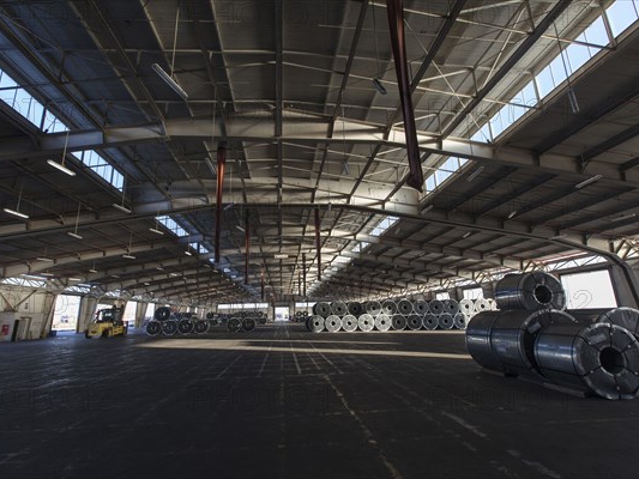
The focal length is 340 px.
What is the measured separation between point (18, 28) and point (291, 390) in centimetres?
1135

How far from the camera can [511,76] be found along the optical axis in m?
11.6

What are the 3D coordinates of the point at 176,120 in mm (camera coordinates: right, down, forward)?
(-5446, -4539, 12649)

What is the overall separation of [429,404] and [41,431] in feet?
20.1

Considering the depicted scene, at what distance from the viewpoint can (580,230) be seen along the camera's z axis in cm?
2187

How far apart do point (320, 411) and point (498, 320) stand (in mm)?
5452

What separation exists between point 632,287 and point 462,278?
1912cm

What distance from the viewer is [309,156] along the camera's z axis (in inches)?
663

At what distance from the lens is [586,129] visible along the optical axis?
12.5m

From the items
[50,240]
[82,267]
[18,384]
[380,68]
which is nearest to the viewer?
[18,384]

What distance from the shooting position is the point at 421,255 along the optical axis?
33.3 m

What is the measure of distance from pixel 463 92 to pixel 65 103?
46.4 feet

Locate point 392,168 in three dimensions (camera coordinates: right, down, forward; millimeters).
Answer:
(3869, -3803, 18212)

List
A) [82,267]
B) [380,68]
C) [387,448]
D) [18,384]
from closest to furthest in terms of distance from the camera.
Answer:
[387,448] → [18,384] → [380,68] → [82,267]

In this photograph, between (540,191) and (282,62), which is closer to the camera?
(282,62)

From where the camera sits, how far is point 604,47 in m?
9.14

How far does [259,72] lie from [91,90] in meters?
5.70

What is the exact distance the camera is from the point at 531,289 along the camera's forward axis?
929 cm

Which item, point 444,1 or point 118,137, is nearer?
point 444,1

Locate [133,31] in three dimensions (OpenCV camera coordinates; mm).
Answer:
(-5142, -5743, 9127)

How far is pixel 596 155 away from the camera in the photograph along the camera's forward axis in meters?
13.9

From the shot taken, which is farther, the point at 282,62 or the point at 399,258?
the point at 399,258

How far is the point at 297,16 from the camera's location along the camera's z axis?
9.26m
